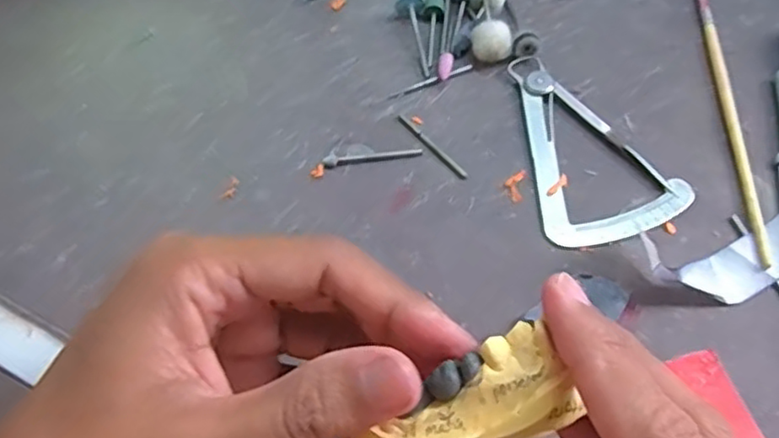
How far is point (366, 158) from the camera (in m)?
0.275
